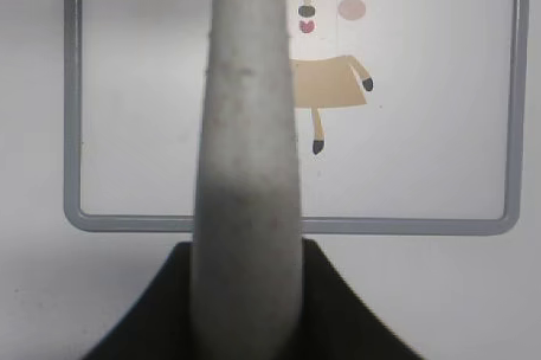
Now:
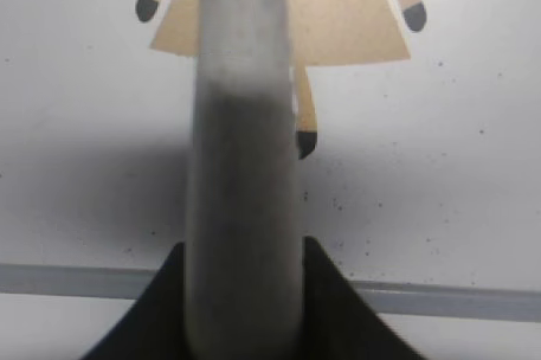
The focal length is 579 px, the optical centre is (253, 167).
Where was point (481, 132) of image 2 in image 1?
[401, 138]
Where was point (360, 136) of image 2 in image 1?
[344, 142]
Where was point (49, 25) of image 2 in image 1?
[186, 88]
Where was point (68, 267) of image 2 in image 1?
[191, 217]
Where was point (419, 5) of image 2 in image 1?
[369, 79]
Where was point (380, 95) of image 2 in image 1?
[353, 121]
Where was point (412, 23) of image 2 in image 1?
[367, 87]
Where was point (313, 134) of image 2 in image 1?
[321, 141]
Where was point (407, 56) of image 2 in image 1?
[365, 102]
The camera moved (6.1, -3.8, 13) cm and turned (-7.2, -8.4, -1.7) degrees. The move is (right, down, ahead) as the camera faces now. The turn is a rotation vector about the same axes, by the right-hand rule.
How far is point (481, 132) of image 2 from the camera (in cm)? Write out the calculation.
Same point in image 1: (401, 138)
Lens distortion: small
With the camera's turn undone = (401, 138) rotated by (7.2, 8.4, 1.7) degrees = (501, 67)
Parallax in y = 67 - 132 = -65 px
Pixels from centre = 67 - 167 = -100 px
Depth = (focal length * move down - pixels from centre * move ahead) / parallax = (579 * (-3.8) - (-100) * 13) / (-65) = (-2200.2 - (-1300)) / (-65) = -900.2 / (-65) = 13.8 cm
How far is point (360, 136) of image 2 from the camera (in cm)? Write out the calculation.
Same point in image 1: (344, 142)
Lens distortion: small
With the camera's turn undone = (344, 142) rotated by (7.2, 8.4, 1.7) degrees = (438, 70)
Parallax in x = 438 - 360 = 78 px
Pixels from centre = 438 - 253 = 185 px
Depth = (focal length * move right - pixels from centre * move ahead) / parallax = (579 * 6.1 - 185 * 13) / 78 = (3531.9 - 2405) / 78 = 1126.9 / 78 = 14.4 cm
